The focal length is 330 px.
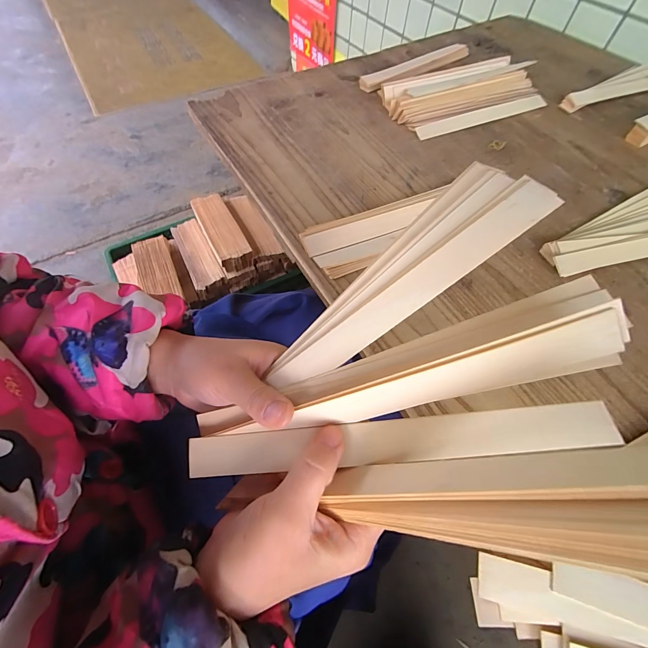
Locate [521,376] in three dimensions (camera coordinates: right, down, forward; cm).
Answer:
(10.6, 2.8, 17.5)

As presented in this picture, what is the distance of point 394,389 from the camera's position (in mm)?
183

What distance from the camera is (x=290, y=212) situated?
1.352 feet

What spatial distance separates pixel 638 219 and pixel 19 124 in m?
2.087

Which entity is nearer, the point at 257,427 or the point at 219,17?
the point at 257,427

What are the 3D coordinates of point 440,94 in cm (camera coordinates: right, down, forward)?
(18.1, -35.7, 50.8)

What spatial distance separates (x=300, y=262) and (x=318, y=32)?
154.4 cm

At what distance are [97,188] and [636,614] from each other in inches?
62.56

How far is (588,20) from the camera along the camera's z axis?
668 millimetres

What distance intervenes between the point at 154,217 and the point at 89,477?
1050 millimetres

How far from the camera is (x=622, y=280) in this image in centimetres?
35.5

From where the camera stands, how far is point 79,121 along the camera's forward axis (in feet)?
4.692

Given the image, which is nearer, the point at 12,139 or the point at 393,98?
the point at 393,98

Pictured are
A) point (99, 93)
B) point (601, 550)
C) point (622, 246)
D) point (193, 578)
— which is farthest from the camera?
point (99, 93)

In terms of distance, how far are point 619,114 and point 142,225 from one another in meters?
1.238

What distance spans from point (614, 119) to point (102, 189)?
144.9cm

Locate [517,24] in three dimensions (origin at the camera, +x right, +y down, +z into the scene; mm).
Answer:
(413, -640, 698)

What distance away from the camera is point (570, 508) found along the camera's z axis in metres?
0.126

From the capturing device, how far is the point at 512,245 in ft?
1.248

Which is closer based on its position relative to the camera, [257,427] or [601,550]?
[601,550]

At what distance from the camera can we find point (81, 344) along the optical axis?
9.50 inches

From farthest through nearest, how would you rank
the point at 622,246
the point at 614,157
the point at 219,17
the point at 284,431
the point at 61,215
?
the point at 219,17
the point at 61,215
the point at 614,157
the point at 622,246
the point at 284,431

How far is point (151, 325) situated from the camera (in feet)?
0.763
